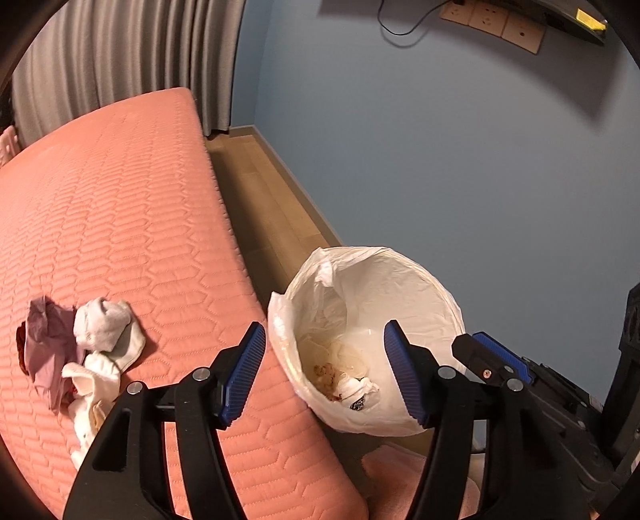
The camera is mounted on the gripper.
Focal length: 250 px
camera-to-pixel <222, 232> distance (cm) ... 33.4
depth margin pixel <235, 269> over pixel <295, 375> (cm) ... 9.1
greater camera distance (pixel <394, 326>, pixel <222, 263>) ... pixel <222, 263>
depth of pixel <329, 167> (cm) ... 92.1
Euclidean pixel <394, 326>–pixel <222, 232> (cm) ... 29.8
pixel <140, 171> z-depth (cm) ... 36.2
